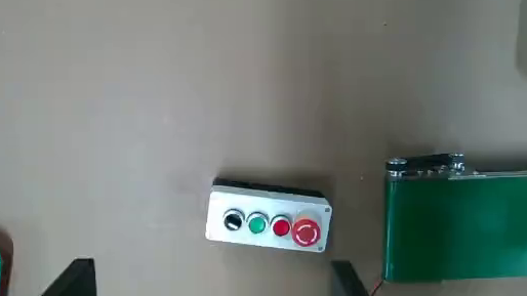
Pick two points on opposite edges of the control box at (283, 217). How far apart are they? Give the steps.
True size ≈ 17.0 cm
Edge pixels: (208, 208), (330, 224)
Size in pixels = sqrt((330 - 208)^2 + (224 - 208)^2) = 123 px
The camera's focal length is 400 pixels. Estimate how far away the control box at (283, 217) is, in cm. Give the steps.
Depth = focal length * true size / size in pixels = 400 * 17.0 / 123 = 55.3 cm
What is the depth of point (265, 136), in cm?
60.0
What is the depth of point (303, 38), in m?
0.575
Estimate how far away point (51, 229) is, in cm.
62.2
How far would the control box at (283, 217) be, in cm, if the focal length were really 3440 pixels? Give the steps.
Depth = focal length * true size / size in pixels = 3440 * 17.0 / 123 = 475.4 cm
